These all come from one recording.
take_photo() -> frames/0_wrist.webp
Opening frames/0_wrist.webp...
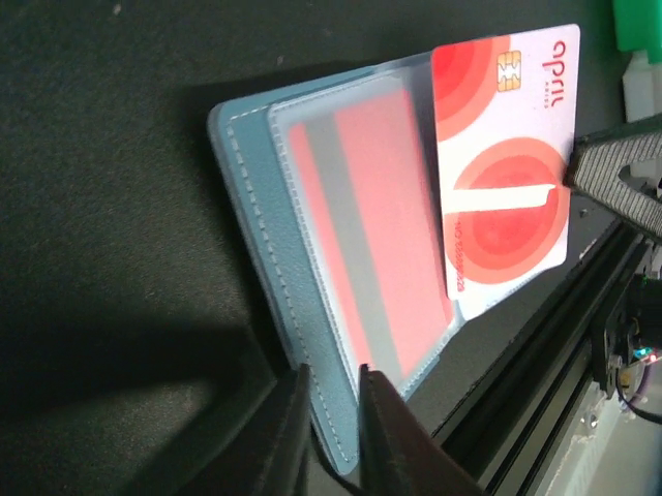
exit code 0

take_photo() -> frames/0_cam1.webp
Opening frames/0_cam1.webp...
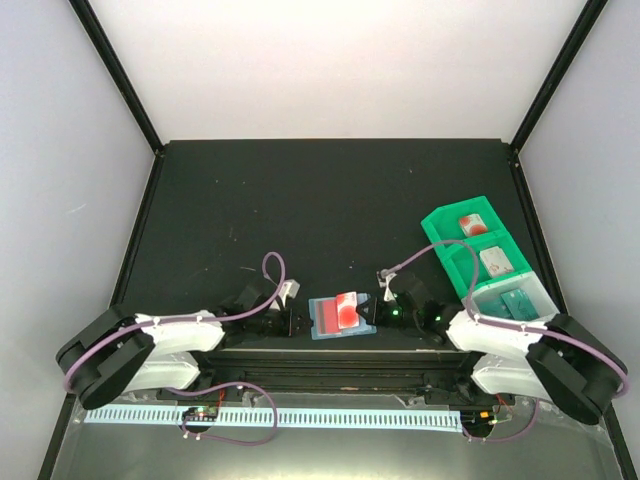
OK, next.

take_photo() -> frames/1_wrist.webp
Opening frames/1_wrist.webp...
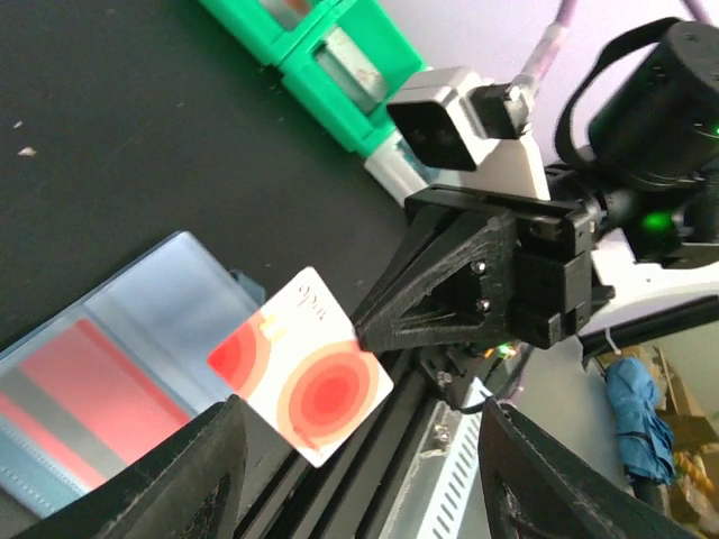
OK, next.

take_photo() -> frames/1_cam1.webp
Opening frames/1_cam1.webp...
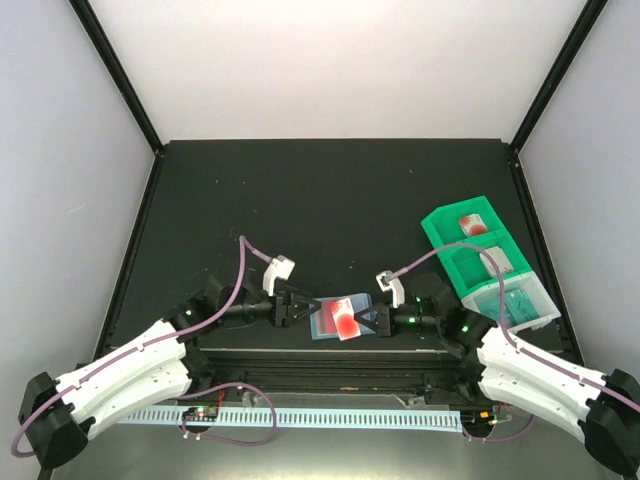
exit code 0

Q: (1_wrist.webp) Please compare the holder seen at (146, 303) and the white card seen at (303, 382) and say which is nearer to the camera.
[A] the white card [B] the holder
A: [A]
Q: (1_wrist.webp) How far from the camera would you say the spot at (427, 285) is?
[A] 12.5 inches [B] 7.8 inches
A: [B]
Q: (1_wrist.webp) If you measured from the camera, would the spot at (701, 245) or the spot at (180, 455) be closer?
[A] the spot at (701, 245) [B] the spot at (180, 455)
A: [B]
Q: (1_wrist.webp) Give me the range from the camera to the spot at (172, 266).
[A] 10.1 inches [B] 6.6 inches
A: [A]
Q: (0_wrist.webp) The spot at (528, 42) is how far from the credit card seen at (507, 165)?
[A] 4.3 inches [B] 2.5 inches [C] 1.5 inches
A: [C]
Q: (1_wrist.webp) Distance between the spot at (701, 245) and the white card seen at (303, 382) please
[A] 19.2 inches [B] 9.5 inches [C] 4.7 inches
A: [B]
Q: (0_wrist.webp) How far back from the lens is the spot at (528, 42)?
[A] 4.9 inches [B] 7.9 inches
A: [A]
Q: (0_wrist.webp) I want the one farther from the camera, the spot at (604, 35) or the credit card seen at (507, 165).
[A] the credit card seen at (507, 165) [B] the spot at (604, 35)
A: [B]
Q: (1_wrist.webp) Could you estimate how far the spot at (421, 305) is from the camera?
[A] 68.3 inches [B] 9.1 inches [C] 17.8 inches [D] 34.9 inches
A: [B]
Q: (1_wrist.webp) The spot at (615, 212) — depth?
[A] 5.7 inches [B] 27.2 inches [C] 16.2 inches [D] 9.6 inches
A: [D]
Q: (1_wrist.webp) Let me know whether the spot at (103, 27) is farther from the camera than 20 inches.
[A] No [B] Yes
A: [A]
